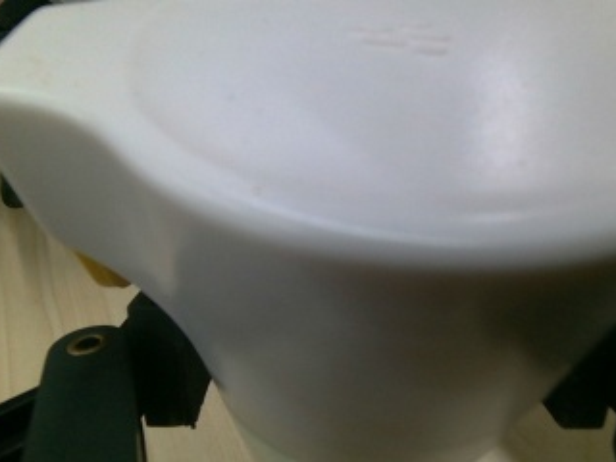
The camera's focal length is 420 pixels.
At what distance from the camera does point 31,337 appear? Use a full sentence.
Along the camera's viewing axis, point 31,337 is 18.6 centimeters out.
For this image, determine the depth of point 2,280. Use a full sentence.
The range from the camera to point 2,280 is 20.8 centimeters.
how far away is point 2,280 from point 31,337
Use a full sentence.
Measured point to point, point 31,337 and point 2,280 are 4.3 centimeters apart.
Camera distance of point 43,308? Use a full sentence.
Relative to the camera, point 43,308 sits at a depth of 19.6 centimeters.
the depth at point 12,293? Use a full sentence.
The camera is separated from point 12,293 by 20.3 centimeters.
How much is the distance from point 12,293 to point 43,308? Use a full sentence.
The segment joining point 12,293 and point 43,308 has a length of 2.1 centimeters.
